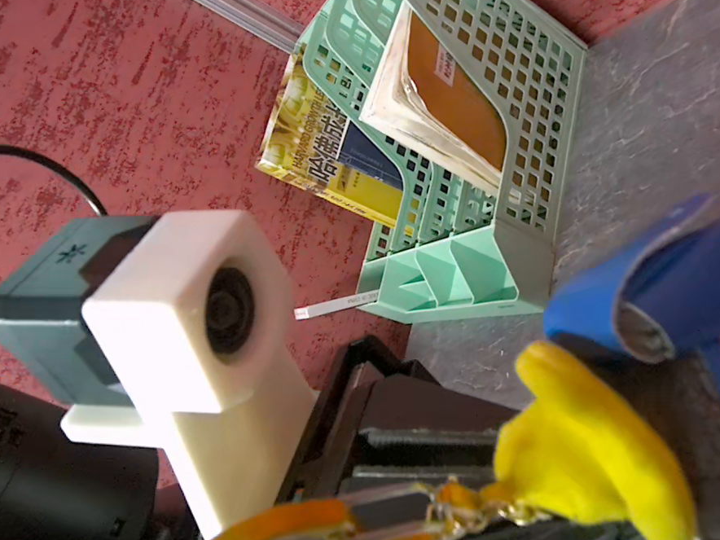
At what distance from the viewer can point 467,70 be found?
21.87 inches

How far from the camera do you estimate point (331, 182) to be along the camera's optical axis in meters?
0.784

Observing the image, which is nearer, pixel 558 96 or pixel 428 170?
pixel 558 96

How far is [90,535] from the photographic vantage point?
18.6 centimetres

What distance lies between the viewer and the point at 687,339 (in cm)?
8.9

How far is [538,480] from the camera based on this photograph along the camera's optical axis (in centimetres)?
11.1

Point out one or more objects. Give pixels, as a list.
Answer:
- orange carabiner [252, 536]
- short gold chain [453, 513]

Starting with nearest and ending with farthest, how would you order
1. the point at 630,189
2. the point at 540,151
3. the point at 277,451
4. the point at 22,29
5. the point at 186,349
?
the point at 186,349
the point at 277,451
the point at 630,189
the point at 540,151
the point at 22,29

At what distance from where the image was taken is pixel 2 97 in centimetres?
73.7

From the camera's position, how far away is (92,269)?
0.119m

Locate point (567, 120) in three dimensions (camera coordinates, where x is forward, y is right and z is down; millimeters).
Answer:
(611, 246, -166)

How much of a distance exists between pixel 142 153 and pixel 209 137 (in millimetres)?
85

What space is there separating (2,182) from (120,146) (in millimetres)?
126

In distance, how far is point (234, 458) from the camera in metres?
0.147

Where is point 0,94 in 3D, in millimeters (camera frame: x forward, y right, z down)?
(737, -398, -190)

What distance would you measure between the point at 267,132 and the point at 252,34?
0.171 m

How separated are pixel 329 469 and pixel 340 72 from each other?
2.220ft

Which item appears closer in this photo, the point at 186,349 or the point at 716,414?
the point at 716,414
